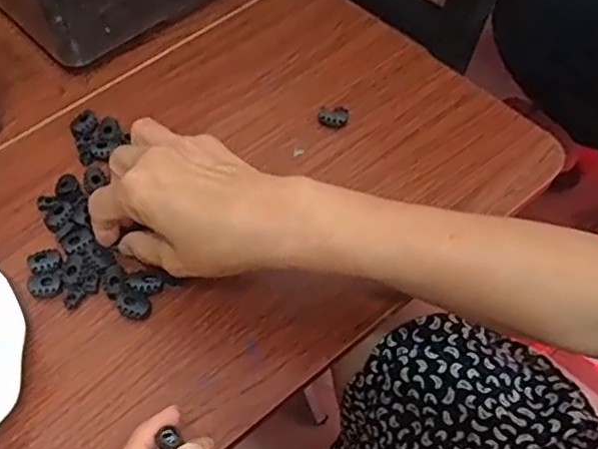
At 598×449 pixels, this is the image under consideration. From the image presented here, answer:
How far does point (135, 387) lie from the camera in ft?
1.194

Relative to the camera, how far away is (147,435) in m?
0.279

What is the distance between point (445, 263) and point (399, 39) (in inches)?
10.24

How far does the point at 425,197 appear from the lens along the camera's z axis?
1.538 ft

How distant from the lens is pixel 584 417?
1.556ft

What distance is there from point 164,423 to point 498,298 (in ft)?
0.639

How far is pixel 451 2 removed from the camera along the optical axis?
0.597 m

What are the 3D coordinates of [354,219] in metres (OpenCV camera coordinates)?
(0.027, -0.001, 0.343)

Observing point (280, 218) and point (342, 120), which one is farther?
point (342, 120)

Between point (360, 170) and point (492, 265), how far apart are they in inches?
5.88

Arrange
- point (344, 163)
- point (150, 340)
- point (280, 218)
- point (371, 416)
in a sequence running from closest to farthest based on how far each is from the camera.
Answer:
point (280, 218), point (150, 340), point (344, 163), point (371, 416)

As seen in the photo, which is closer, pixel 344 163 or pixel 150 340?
pixel 150 340

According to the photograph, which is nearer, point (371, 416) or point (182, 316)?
point (182, 316)

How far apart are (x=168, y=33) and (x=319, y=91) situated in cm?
14.4

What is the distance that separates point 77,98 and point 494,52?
1.509ft

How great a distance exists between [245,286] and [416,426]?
0.215 meters

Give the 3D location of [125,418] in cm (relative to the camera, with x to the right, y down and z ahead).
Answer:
(-10.4, 11.6, 35.2)

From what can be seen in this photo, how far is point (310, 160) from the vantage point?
0.475m

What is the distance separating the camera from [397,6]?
2.077 ft

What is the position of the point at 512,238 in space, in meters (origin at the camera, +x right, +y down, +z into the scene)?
(0.112, 0.010, 0.357)

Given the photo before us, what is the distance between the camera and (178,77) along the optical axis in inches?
20.26

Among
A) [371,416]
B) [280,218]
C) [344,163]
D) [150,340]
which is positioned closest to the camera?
[280,218]

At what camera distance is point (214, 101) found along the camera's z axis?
1.669 feet
